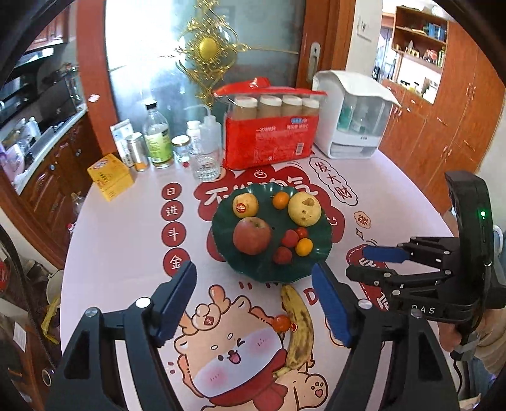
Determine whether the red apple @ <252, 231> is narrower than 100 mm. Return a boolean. True
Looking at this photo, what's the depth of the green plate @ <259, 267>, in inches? 13.1 in
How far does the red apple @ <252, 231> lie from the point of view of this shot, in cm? 32.2 cm
